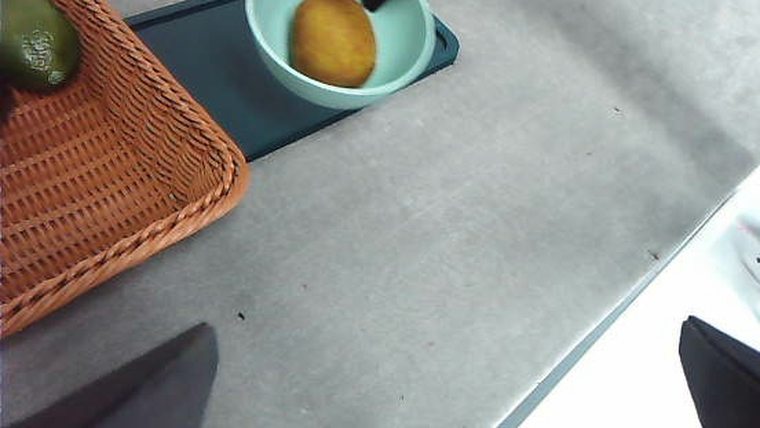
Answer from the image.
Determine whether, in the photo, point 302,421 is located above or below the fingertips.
below
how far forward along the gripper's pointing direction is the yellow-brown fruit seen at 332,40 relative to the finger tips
381 millimeters
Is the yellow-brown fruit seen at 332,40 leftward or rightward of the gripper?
left
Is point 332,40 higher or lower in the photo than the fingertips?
higher
